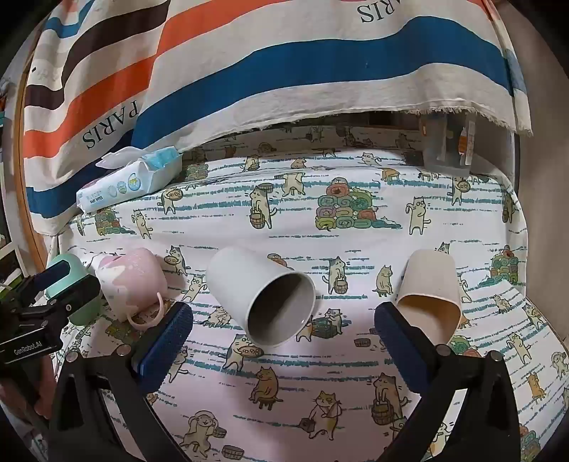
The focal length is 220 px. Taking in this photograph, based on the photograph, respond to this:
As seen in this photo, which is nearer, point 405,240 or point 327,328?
point 327,328

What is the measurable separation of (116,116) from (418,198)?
19.96 inches

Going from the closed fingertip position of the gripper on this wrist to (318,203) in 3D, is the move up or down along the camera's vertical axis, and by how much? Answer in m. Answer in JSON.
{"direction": "up", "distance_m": 0.079}

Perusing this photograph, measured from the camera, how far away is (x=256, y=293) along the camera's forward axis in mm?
179

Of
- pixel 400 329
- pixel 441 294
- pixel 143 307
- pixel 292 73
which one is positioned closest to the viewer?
pixel 400 329

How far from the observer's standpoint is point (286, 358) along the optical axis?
192 millimetres

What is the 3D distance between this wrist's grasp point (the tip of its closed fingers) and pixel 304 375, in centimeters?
9.8

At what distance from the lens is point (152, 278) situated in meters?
0.25

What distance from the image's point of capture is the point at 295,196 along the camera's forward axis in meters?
0.25

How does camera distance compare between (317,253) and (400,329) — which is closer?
(400,329)

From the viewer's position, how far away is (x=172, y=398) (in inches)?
5.63

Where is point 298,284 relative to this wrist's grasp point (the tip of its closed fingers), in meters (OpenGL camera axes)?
(0.014, -0.014, -0.110)

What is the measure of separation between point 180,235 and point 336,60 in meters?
0.32

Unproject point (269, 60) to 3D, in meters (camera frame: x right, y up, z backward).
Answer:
(-0.020, 0.230, -0.211)

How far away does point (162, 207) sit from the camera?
0.895ft

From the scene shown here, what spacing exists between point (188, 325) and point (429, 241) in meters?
0.29

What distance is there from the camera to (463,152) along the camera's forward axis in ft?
0.62

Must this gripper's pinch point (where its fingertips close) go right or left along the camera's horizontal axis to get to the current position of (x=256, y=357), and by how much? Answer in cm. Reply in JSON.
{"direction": "left", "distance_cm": 2.9}

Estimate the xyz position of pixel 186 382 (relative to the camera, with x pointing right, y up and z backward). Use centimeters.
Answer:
(-9.5, -13.9, -16.3)

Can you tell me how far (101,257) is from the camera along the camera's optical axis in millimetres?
294

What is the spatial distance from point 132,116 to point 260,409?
1.599ft

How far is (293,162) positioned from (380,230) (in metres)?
0.16

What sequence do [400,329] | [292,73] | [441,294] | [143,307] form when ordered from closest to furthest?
[400,329]
[441,294]
[292,73]
[143,307]

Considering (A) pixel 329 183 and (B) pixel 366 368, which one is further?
(A) pixel 329 183

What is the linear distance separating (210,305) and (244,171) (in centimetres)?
20.4

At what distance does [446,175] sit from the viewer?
21.8 centimetres

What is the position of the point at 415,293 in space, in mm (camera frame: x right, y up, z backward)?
(113, -46, -160)
